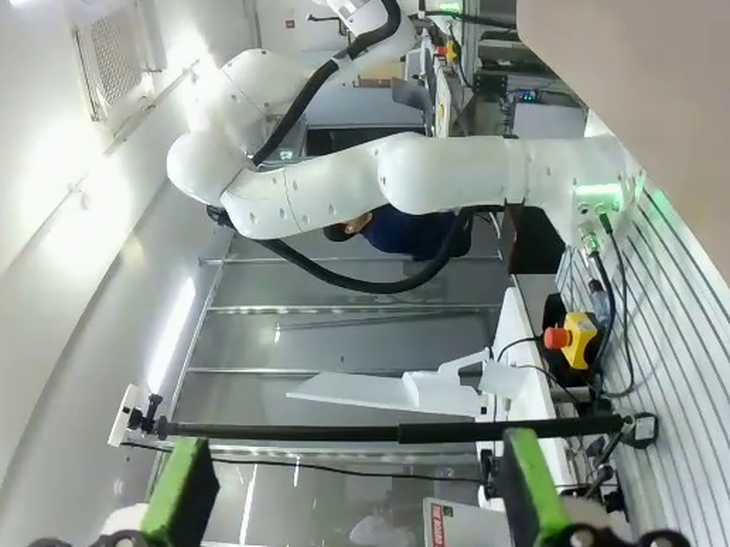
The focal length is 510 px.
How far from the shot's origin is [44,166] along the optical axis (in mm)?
2005

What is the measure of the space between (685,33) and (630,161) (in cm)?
39.5

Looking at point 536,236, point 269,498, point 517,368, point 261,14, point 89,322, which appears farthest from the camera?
point 261,14

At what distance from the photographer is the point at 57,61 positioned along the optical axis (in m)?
2.006

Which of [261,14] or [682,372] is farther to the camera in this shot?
[261,14]

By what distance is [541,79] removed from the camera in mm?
2184

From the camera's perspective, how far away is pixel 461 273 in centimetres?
425.7

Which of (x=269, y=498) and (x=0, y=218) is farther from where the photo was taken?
(x=269, y=498)

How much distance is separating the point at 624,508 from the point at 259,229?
736 millimetres

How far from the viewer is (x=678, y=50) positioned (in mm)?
354

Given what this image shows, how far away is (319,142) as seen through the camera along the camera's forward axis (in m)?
6.029

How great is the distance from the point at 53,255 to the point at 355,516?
2.163 meters

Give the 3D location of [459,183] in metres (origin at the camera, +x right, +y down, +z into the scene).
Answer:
(0.140, -0.135, 0.746)

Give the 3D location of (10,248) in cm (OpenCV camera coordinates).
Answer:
(-149.3, -12.8, 180.2)

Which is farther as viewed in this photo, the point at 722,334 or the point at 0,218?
the point at 0,218

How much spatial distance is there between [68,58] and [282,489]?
8.753 feet

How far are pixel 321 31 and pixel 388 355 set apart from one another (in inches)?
146.50

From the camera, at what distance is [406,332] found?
3828 millimetres

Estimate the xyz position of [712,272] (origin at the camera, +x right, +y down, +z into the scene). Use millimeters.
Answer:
(414, -7, 513)

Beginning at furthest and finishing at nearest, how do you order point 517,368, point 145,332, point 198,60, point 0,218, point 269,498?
1. point 198,60
2. point 145,332
3. point 269,498
4. point 0,218
5. point 517,368

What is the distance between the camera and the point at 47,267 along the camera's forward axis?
208.2 cm

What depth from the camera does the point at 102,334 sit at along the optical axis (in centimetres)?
261.9

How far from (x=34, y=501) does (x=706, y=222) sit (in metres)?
2.617
